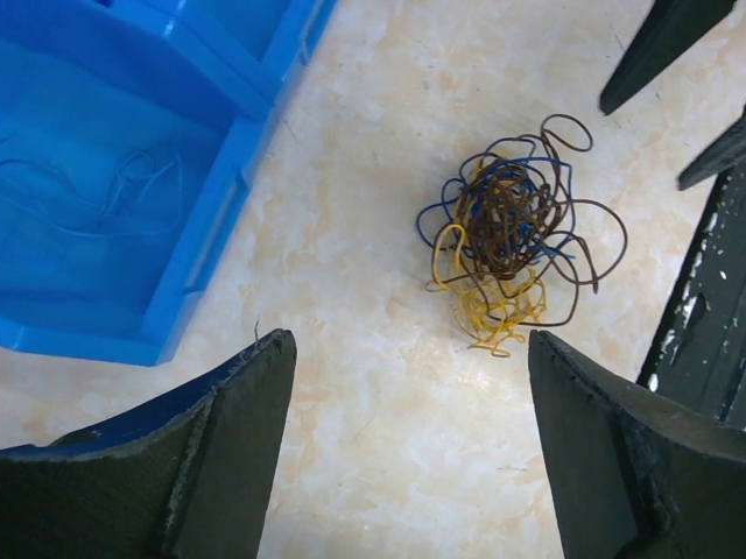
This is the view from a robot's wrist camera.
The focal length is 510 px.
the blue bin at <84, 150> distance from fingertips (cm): 27.3
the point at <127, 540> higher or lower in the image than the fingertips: lower
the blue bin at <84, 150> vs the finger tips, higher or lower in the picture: higher
